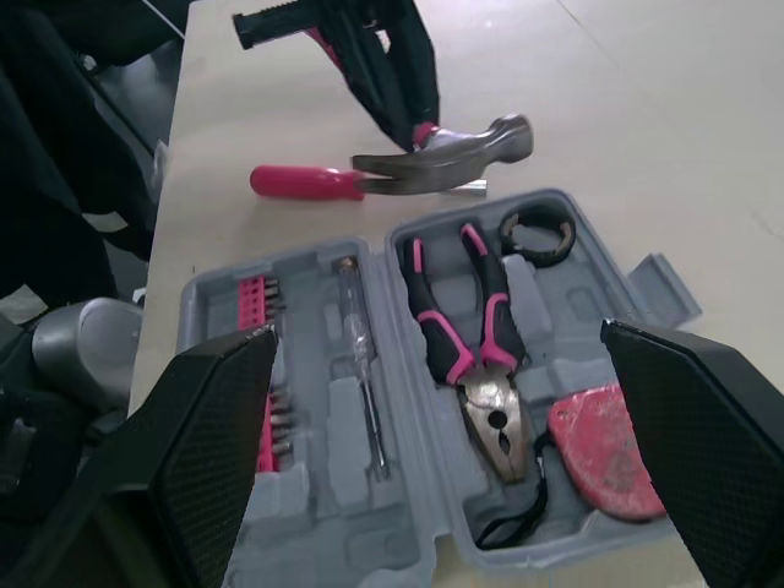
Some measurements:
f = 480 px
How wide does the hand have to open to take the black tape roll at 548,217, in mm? roughly 44 millimeters
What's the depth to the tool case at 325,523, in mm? Maybe 216 millimeters.
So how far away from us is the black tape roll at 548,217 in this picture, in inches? Roughly 11.5 inches.
